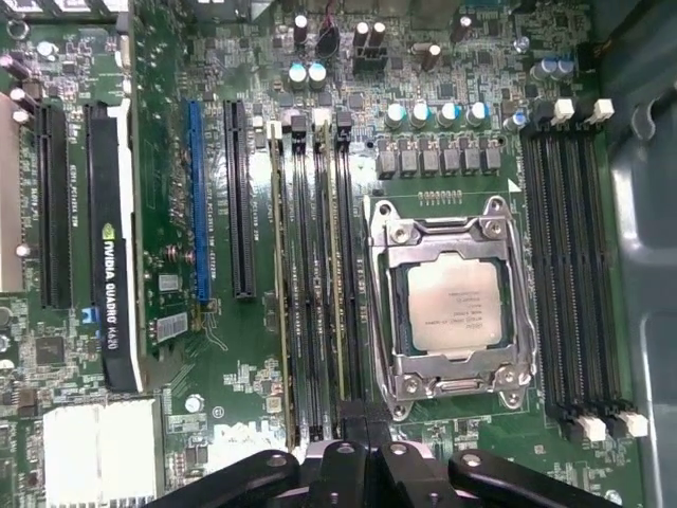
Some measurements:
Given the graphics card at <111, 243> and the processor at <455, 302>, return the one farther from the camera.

The processor

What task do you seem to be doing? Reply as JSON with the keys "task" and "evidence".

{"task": "probably installing or removing a memory module on a computer motherboard", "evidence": "the gripper is at the lower end of the memory slots left of the processor, where some modules are already standing"}

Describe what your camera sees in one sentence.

My black gripper is at the bottom edge of the view, above a green computer motherboard that has a silver processor in a metal socket frame, memory slots on both sides of it, and an NVIDIA Quadro K620 graphics card on the left.

